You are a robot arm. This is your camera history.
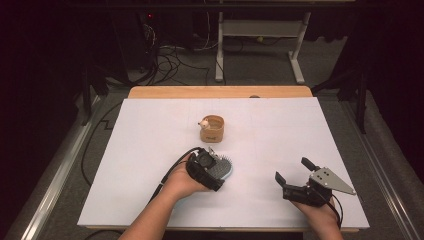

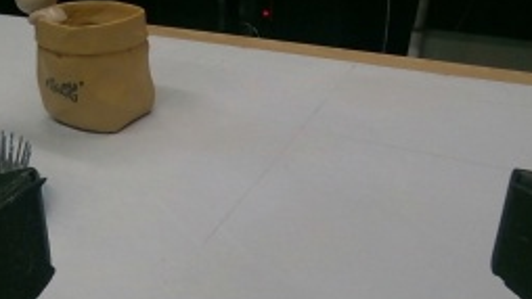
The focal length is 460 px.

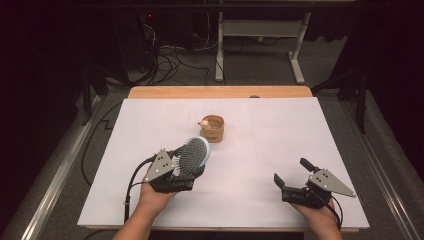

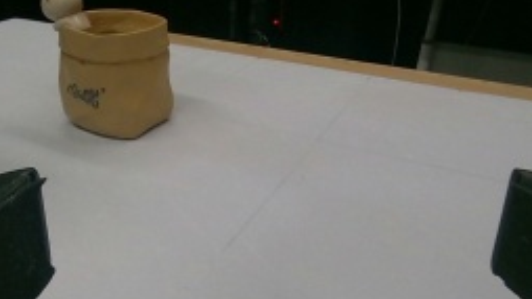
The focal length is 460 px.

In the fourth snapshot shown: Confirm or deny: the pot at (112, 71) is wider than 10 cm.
no
